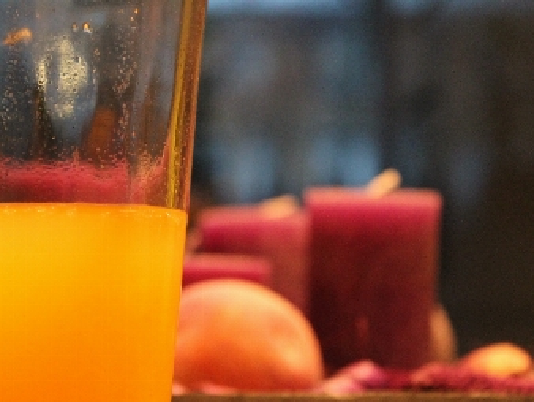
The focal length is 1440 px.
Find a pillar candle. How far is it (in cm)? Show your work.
Location: (373, 274)
Edge pixels: (373, 197), (375, 361)
Size in pixels = sqrt((375 - 373)**2 + (361 - 197)**2) = 164 px
True size ~ 9.2 cm
Depth = focal length * true size / size in pixels = 1440 * 9.2 / 164 = 80.8 cm
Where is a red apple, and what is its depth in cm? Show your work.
Location: (244, 339)
Edge pixels: (179, 322), (321, 360)
Size in pixels = sqrt((321 - 179)**2 + (360 - 322)**2) = 147 px
True size ~ 7.1 cm
Depth = focal length * true size / size in pixels = 1440 * 7.1 / 147 = 69.6 cm
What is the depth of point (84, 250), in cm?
51.5
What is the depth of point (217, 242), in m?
0.888
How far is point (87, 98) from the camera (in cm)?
51.4
